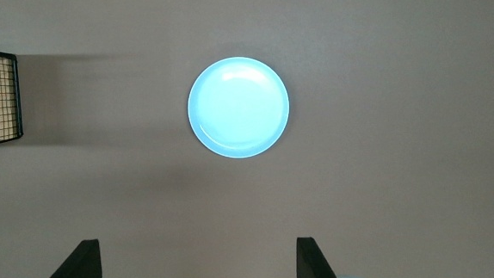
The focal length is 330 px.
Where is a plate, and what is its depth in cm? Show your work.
Location: (238, 101)
Opposite edges: (188, 107), (288, 107)
Span in pixels = 288 - 188 = 100 px
True span ≈ 18.3 cm
Distance = focal length × true span / span in pixels = 330 × 18.3 / 100 = 60.4 cm
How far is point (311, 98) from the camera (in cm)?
61.2
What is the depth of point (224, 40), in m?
0.604
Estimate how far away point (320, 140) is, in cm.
62.1
